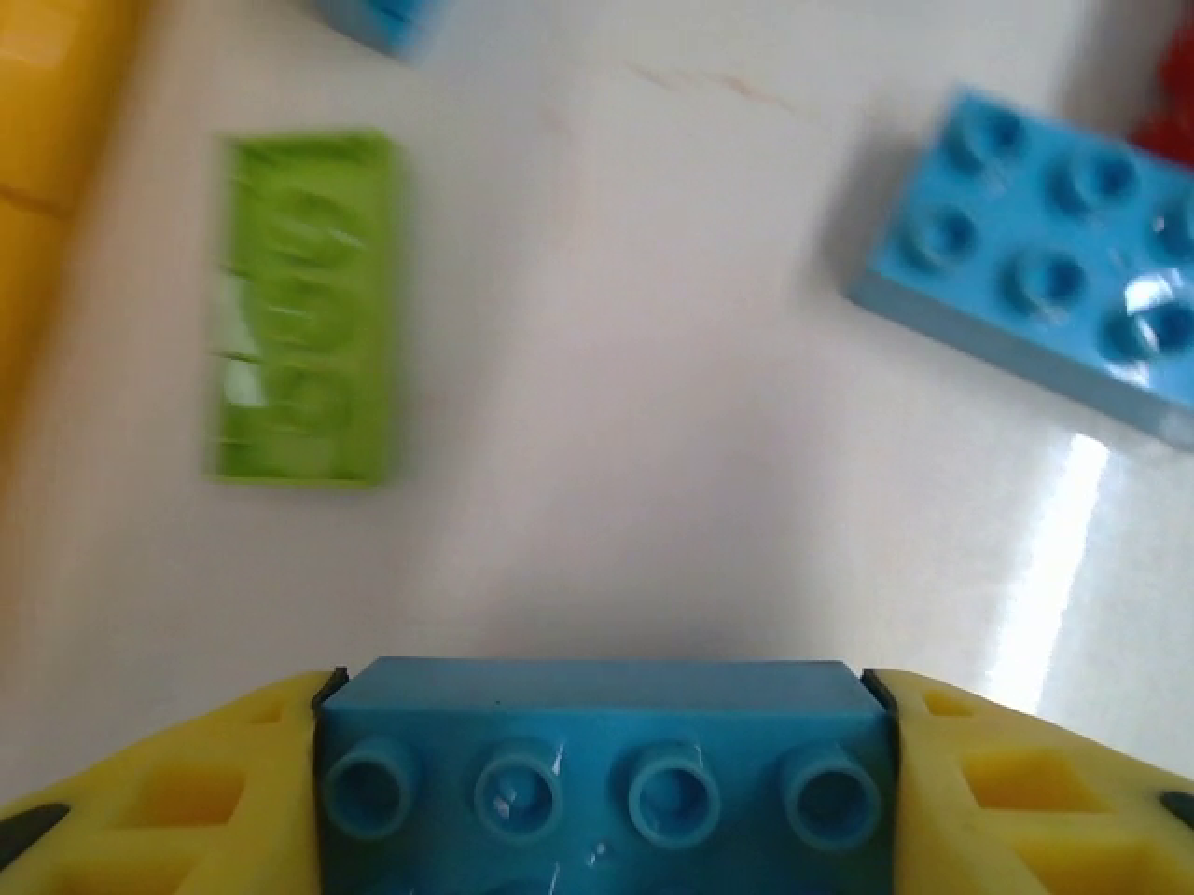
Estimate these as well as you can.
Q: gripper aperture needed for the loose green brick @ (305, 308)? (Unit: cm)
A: 3.3
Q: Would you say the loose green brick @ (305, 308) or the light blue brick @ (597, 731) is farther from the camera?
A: loose green brick
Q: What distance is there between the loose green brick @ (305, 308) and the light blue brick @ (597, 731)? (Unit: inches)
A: 3.8
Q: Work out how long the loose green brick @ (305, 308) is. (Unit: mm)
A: 64
